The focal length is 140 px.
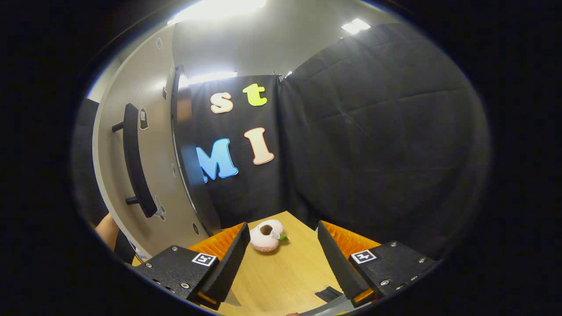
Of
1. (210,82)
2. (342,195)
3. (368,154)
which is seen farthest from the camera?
(210,82)

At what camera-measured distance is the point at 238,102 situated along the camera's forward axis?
1.005 meters

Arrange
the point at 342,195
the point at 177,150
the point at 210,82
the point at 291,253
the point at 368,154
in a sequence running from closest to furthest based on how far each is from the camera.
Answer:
1. the point at 177,150
2. the point at 291,253
3. the point at 368,154
4. the point at 342,195
5. the point at 210,82

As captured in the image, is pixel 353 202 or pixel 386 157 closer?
pixel 386 157

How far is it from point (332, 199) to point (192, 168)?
791mm

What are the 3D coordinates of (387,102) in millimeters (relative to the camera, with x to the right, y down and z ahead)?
(498, -314, 454)

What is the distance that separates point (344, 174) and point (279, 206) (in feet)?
1.833

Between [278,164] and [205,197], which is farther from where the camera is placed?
[278,164]

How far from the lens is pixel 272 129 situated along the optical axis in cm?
105.0

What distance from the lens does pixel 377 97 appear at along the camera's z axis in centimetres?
49.2

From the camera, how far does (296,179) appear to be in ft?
3.370

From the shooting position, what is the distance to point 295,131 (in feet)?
3.279

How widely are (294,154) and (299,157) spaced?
0.051m

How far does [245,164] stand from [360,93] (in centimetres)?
88.2

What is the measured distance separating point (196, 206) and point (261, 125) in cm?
83.0

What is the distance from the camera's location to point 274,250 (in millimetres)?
518

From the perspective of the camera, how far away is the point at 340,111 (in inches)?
27.40

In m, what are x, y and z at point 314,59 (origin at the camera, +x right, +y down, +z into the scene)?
(0.241, -0.845, 0.748)

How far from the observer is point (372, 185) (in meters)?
0.595

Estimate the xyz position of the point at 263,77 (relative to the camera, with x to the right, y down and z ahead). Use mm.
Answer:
(-177, -936, 1129)

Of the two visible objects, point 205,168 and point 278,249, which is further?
point 205,168

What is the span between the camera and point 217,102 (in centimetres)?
94.4

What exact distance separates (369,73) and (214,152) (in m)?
1.098
